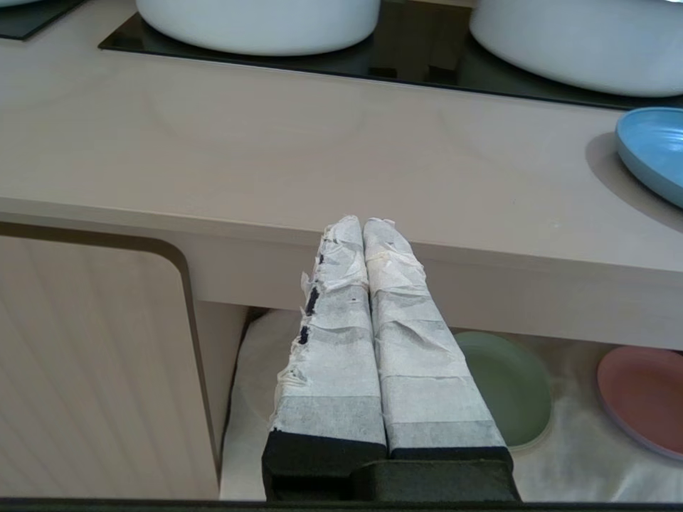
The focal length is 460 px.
Distance of point <448, 240> from the lens? Tell me briefly.
Answer: Point <448, 240> appears at a camera distance of 335 millimeters.
In this picture, how far from the camera is point <210, 469>? Tell me briefly.
Answer: The distance between the lens and point <210, 469> is 586 millimeters.
At what distance from the camera does point <551, 273> appear? Tell me briefly.
Answer: In camera coordinates, point <551, 273> has a depth of 350 millimeters.
distance from camera to point <658, 85>? Tell me briefly.
Answer: The camera is separated from point <658, 85> by 561 millimeters.
How much distance separates the camera from point <50, 185>? Tell me briefly.
Answer: The image puts point <50, 185> at a depth of 320 millimeters.
What's the z-distance of point <112, 230> from the camera? Tell me briefly.
Answer: The image puts point <112, 230> at a depth of 339 millimeters.
Length of the straight line joining point <50, 185> and point <112, 230>? Answer in a sentence.
Answer: A straight line from point <50, 185> to point <112, 230> would be 51 millimeters long.
Estimate the camera's range to point <241, 282>. Tell me briefly.
Answer: The range from the camera to point <241, 282> is 379 millimeters.
